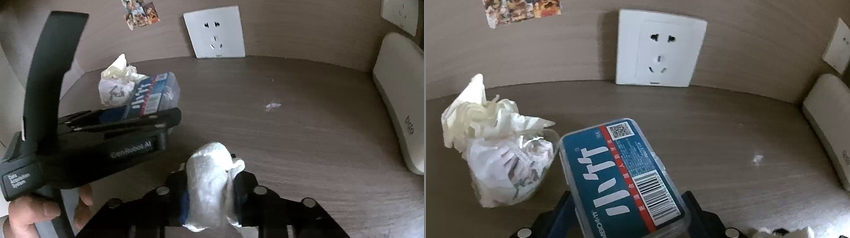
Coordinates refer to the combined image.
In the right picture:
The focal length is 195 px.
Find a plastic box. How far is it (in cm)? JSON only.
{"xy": [622, 187], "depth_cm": 10.1}
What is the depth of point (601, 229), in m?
0.088
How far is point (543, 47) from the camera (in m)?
0.171
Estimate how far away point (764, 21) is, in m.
0.138
